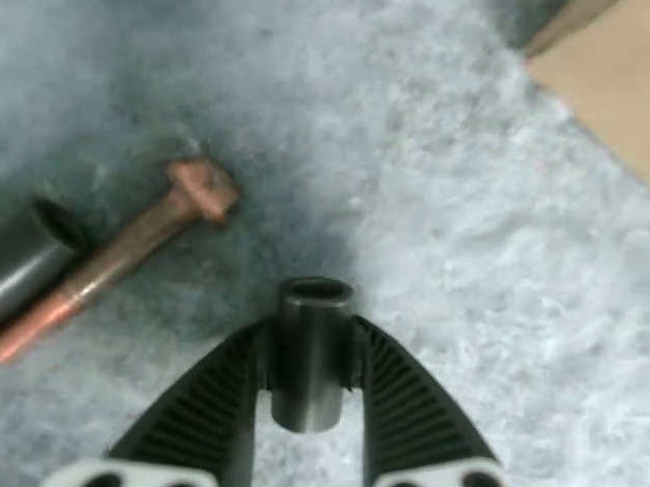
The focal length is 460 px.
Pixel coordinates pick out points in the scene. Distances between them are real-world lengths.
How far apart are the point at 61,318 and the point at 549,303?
12.4cm

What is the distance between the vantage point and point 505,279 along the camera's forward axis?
0.401 ft

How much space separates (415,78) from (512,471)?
0.11 meters

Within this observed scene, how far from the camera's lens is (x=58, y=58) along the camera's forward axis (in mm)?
115

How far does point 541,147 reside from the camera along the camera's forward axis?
12.0 centimetres

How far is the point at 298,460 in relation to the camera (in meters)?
0.12

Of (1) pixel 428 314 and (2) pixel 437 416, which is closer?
(2) pixel 437 416

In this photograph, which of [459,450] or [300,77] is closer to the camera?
[459,450]

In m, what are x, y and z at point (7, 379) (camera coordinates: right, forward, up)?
(-0.081, 0.120, -0.035)

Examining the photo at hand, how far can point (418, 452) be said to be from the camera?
8.1cm

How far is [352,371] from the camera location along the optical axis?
111mm

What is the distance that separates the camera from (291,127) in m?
0.12

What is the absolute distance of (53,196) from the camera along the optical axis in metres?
0.12

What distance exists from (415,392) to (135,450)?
0.172ft

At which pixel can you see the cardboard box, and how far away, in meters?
[601,84], 0.102 meters

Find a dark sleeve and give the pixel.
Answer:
(16, 267)

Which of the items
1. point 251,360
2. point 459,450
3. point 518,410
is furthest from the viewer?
point 518,410

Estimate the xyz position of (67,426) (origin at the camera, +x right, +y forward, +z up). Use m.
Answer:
(-0.066, 0.121, -0.047)

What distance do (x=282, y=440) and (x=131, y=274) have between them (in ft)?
0.19
